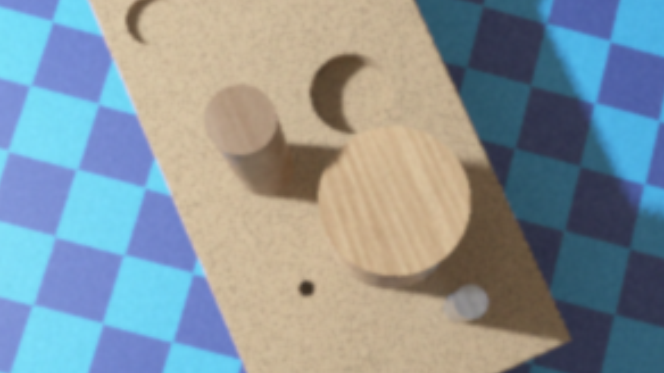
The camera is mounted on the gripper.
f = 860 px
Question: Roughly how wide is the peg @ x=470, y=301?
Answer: 1 centimetre

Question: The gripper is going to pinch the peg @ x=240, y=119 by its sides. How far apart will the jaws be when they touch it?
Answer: 2 centimetres

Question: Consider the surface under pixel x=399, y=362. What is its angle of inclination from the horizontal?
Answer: 0 deg

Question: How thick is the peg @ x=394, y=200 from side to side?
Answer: 4 centimetres

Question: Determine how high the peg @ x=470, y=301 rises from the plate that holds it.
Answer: 3 centimetres

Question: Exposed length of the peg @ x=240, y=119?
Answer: 6 centimetres

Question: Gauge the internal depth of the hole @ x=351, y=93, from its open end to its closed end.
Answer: 1 centimetre

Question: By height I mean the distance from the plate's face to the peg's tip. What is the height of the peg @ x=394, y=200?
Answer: 5 centimetres

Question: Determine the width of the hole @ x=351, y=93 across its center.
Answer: 3 centimetres

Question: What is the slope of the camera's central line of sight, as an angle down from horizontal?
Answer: 79 deg

